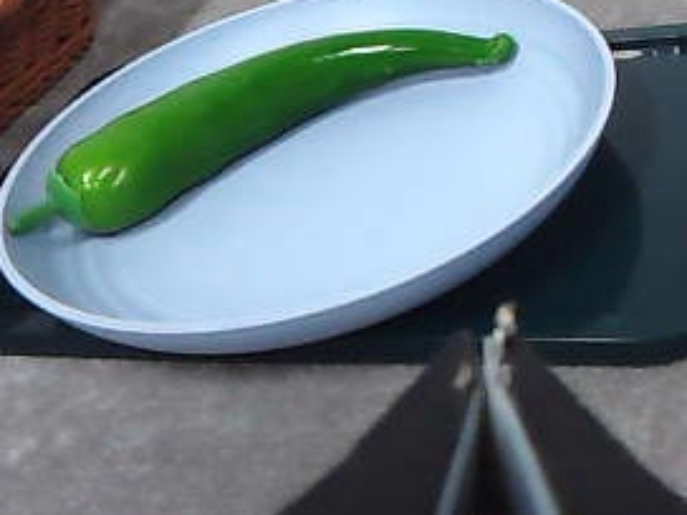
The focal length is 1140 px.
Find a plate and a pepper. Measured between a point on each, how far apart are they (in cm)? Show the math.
Plate: at (382, 203), depth ≈ 35.7 cm
Pepper: at (170, 145), depth ≈ 36.8 cm
Difference across the image ≈ 7.2 cm
Depth difference = 36.8 - 35.7 = 1.1 cm
Total distance = √(difference across the image² + depth difference²) = √(7.2² + 1.1²) = 7.3 cm
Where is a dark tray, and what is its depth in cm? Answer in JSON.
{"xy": [630, 278], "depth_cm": 30.9}
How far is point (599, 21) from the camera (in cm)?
43.9
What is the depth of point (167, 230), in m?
0.366
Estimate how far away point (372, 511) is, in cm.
8.8
